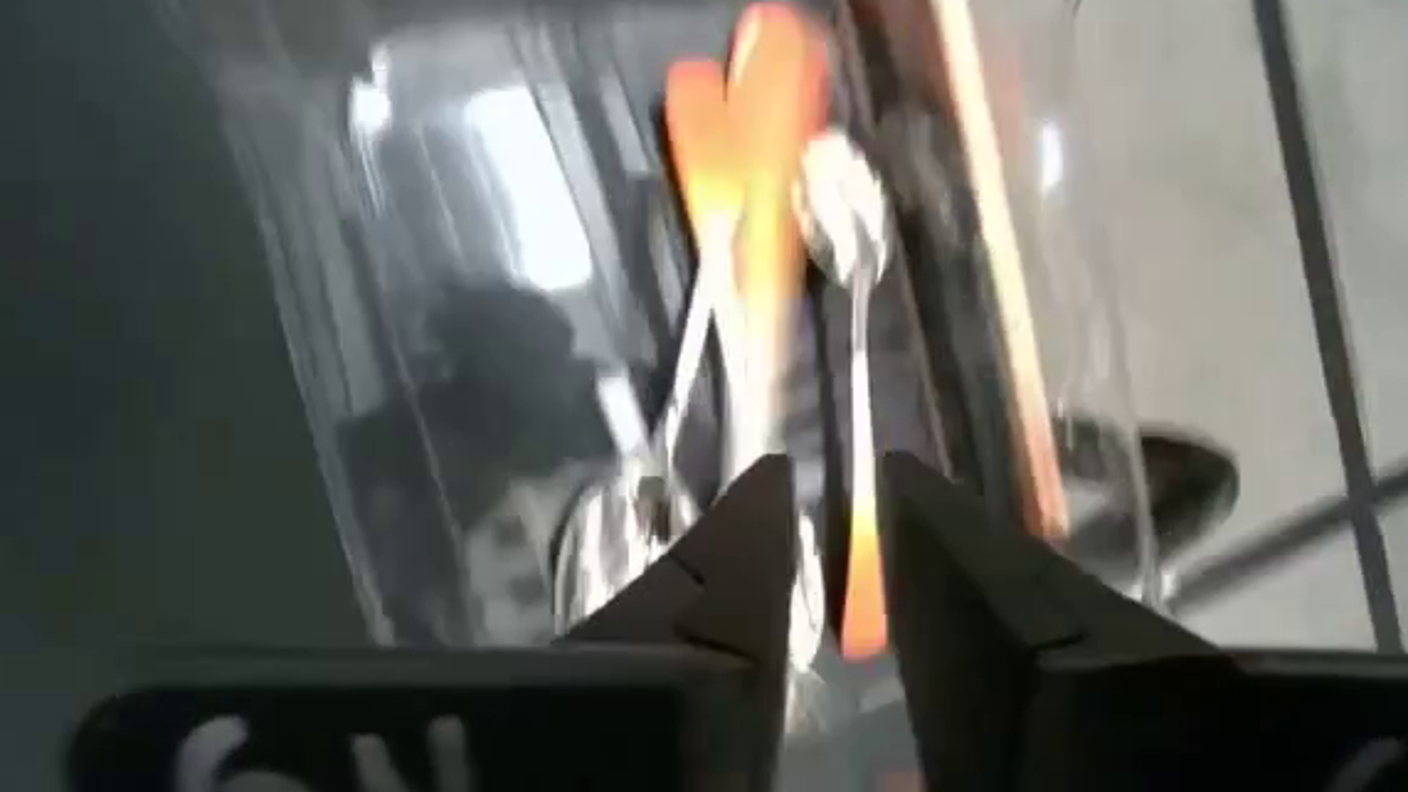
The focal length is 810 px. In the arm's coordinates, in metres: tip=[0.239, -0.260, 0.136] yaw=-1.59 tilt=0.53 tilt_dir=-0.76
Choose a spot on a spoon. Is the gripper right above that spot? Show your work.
Spoon: at (842, 213)
Where the gripper would land: (630, 427)
Offset right in the image ≈ 0.064 m
Offset up in the image ≈ 0.065 m
Image right, in the arm's axes = (cos(yaw), sin(yaw)) = (cos(-1.59), sin(-1.59)) = (-0.019, -1.000)
Image up, in the arm's axes = (-sin(yaw), cos(yaw)) = (1.000, -0.019)
Move = offset right × image right + offset up × image up = 0.064 × (-0.019, -1.000) + 0.065 × (1.000, -0.019) = (0.064, -0.065) m
Target = tip + move = (0.239, -0.260) + (0.064, -0.065) = (0.303, -0.325) m
Distance to move = √(0.064² + (-0.065)²) = 0.091 m
Lined up (within 0.02 m)? 0.091 ≥ 0.02, so no
